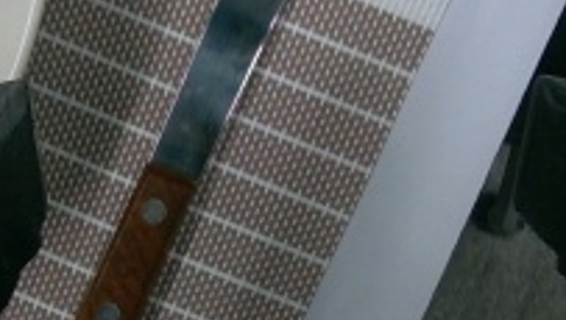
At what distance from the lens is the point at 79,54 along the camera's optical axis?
0.148 m

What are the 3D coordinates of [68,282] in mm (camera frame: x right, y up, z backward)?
(-56, -32, -155)

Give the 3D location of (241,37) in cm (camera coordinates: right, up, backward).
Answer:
(-1.1, 3.0, -14.9)

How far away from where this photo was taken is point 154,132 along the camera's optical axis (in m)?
0.152

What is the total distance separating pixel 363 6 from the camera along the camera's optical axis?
0.493 ft

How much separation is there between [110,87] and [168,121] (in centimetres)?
1.7

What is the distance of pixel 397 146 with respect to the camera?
155mm

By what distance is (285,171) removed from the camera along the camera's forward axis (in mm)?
155

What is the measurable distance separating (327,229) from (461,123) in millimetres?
43

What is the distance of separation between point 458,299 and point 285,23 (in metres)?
0.741

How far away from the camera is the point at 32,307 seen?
156mm

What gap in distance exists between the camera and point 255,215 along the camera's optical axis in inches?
6.13

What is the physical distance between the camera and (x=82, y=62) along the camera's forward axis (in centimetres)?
14.9

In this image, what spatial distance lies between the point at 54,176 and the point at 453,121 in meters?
0.102

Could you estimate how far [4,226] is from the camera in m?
0.087

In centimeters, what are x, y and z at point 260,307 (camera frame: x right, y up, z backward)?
(-0.6, -3.8, -15.9)

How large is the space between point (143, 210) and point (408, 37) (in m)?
0.079

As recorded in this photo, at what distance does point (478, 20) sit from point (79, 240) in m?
0.115
